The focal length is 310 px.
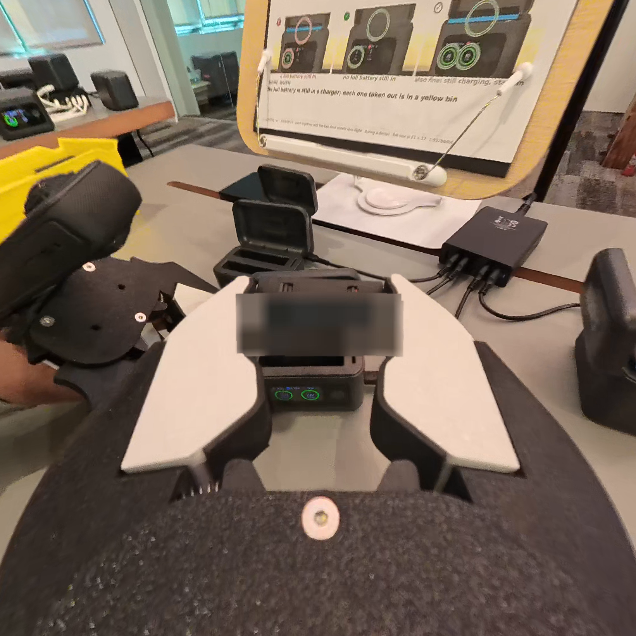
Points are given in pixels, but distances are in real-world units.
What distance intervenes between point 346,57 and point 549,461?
34.7 centimetres

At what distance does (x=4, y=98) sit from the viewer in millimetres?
464

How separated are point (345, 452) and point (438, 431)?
6.15 inches

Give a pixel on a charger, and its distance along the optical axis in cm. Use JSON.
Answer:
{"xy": [312, 386], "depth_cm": 20.1}

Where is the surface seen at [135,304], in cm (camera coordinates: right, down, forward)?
(-11.1, -0.9, 19.2)

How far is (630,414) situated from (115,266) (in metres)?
0.33

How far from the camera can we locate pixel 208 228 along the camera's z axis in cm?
42.8

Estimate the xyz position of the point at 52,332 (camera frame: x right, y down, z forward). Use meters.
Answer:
(-0.135, 0.006, 0.161)

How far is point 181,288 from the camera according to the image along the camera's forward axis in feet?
0.72

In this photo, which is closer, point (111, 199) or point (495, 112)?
point (111, 199)

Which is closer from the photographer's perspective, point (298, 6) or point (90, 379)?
point (90, 379)

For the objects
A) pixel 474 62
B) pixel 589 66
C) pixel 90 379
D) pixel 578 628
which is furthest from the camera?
pixel 589 66

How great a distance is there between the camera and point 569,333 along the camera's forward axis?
0.26m

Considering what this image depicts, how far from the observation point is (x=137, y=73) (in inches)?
132.85

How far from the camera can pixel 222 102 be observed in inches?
155.94

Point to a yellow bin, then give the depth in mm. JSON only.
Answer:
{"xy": [7, 195], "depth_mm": 314}

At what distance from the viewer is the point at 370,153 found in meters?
0.28

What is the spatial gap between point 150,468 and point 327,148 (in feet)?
1.06

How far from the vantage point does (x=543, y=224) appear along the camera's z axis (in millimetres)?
324
